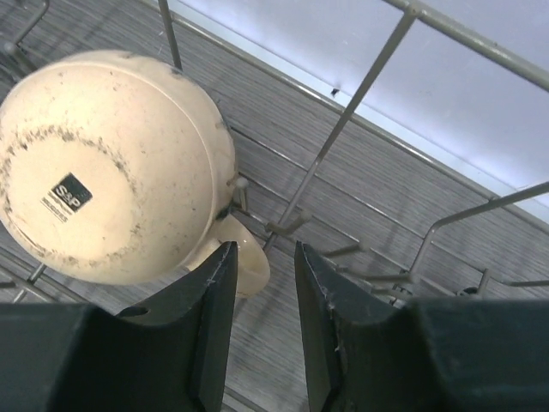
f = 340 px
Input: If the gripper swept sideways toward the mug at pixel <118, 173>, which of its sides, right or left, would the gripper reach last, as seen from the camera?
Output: left
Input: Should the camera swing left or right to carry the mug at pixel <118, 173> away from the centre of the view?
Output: right
